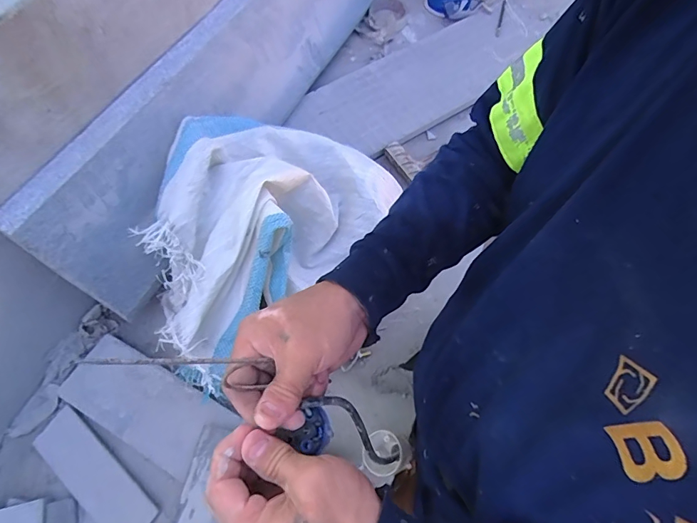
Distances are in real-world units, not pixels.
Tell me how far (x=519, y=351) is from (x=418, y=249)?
0.357 ft

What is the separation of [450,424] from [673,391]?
206mm

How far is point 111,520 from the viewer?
1.613ft

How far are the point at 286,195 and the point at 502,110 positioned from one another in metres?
0.299

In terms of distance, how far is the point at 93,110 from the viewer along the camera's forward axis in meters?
0.465

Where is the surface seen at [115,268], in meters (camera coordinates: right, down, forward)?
(-0.278, 0.009, 0.507)

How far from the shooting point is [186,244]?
1.560 feet

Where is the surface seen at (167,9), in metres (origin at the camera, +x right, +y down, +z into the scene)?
(-0.215, -0.299, 0.504)

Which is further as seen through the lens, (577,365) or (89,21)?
(89,21)

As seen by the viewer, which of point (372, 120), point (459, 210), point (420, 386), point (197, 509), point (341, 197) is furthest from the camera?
point (372, 120)

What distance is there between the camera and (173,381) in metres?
0.553

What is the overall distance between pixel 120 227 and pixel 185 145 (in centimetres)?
12.5

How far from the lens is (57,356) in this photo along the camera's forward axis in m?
0.555

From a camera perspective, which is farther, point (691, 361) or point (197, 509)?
point (197, 509)

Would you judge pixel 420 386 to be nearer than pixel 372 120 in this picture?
Yes

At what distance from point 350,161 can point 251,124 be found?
14.3cm

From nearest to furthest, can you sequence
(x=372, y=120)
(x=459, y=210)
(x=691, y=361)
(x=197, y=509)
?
(x=691, y=361)
(x=459, y=210)
(x=197, y=509)
(x=372, y=120)

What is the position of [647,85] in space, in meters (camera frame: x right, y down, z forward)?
(0.140, -0.083, 0.199)

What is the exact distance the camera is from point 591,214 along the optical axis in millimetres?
217

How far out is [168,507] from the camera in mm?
502

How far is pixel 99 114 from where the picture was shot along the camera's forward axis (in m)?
0.471

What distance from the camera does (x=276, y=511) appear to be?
239mm

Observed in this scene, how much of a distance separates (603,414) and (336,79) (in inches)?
28.79
